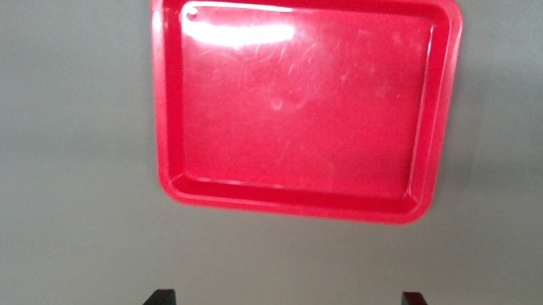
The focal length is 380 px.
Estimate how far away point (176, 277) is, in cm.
53.6
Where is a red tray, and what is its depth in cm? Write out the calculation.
Position in the image: (302, 92)
Edge pixels: (154, 86), (447, 109)
Apparent size = √((447 - 154)² + (109 - 86)²) = 294 px
True size ≈ 33.1 cm
Depth = focal length · true size / apparent size = 380 · 33.1 / 294 = 42.8 cm
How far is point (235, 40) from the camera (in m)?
0.44
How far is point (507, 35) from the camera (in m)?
0.42
